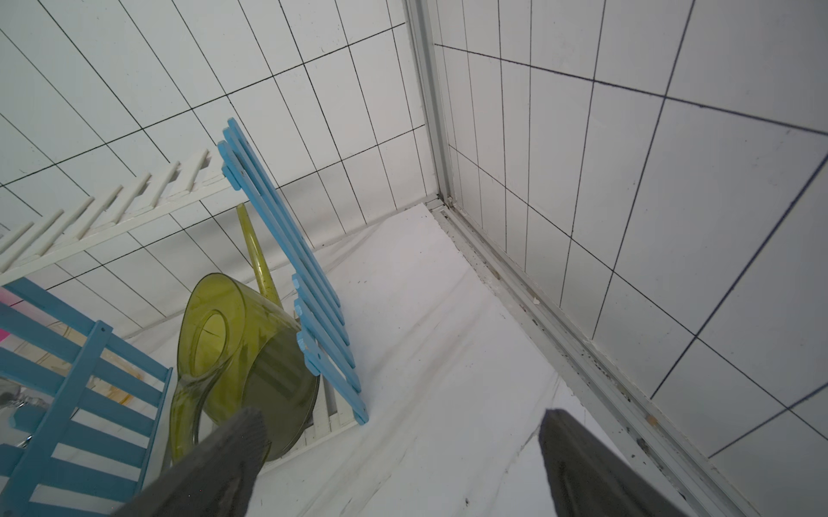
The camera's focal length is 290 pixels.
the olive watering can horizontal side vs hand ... Left.
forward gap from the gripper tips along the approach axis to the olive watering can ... 5.7 inches.
